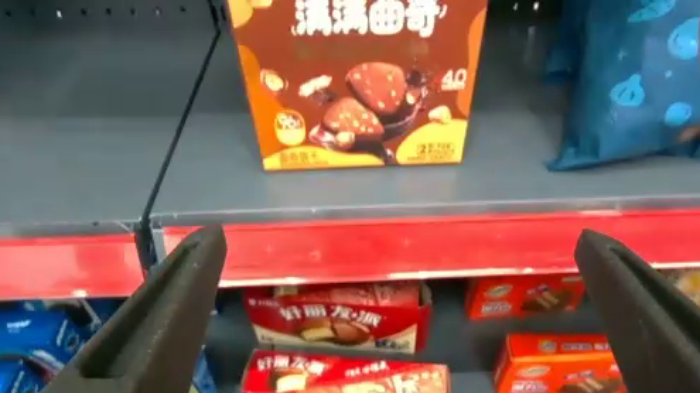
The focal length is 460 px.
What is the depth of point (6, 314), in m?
0.584
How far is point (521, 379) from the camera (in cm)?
61.6
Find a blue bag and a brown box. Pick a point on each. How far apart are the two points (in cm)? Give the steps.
Blue bag: pixel (692, 78), depth ≈ 26.9 cm
Brown box: pixel (361, 78), depth ≈ 26.6 cm
Offset in the image plane ≈ 19.4 cm
Depth offset = 26.9 - 26.6 = 0.3 cm
Total distance = sqrt(offset in the image plane^2 + depth offset^2) = sqrt(19.4^2 + 0.3^2) = 19.4 cm
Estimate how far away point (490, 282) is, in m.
0.675
